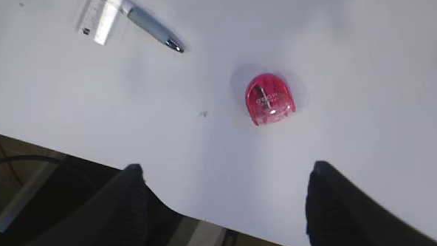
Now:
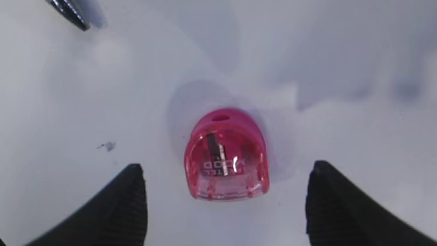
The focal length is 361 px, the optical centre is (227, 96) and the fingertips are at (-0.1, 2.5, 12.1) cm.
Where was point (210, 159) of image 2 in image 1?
[258, 97]
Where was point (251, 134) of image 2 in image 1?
[276, 77]
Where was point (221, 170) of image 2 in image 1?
[266, 102]
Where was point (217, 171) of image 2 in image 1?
[264, 103]
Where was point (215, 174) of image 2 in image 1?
[263, 105]
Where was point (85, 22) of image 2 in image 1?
[182, 49]
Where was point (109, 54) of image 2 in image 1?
[195, 62]
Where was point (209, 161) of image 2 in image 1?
[258, 98]
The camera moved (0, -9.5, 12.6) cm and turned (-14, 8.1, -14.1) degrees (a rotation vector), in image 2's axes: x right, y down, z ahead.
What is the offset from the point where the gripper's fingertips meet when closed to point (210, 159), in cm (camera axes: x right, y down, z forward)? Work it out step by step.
Match in image 1: (258, 97)
Lens distortion: small
Corrected for the turn = (258, 97) rotated by (14, -8.1, 14.1) degrees = (217, 9)
Shift in y = 9 - 159 = -150 px
Pixels from centre = 9 - 96 = -87 px
Depth = (focal length * move down - pixels from centre * move ahead) / shift = (361 * (-9.5) - (-87) * 12.6) / (-150) = (-3429.5 - (-1096.2)) / (-150) = -2333.3 / (-150) = 15.6 cm
Right of the camera = (x - centre x) * depth / focal length = (210 - 227) * 15.6 / 361 = -0.7 cm
Down from the camera = (y - centre y) * depth / focal length = (159 - 96) * 15.6 / 361 = 2.7 cm
From the fingertips = (right, down, depth) - fingertips = (-0.7, 2.7, 15.6) - (-0.1, 2.5, 12.1) = (-0.6, 0.2, 3.5) cm
Between the fingers? no
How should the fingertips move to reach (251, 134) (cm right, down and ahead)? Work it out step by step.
Match in image 1: (276, 77)
Lens distortion: small
Corrected for the turn = (276, 77) rotated by (14, -8.1, 14.1) degrees = (240, -6)
Shift in y = -6 - 134 = -140 px
Pixels from centre = -6 - 96 = -102 px
Depth = (focal length * move down - pixels from centre * move ahead) / shift = (361 * (-9.5) - (-102) * 12.6) / (-140) = (-3429.5 - (-1285.2)) / (-140) = -2144.3 / (-140) = 15.3 cm
Right of the camera = (x - centre x) * depth / focal length = (251 - 227) * 15.3 / 361 = 1.0 cm
Down from the camera = (y - centre y) * depth / focal length = (134 - 96) * 15.3 / 361 = 1.6 cm
From the fingertips = (right, down, depth) - fingertips = (1.0, 1.6, 15.3) - (-0.1, 2.5, 12.1) = (1.1, -0.9, 3.2) cm
Between the fingers? no
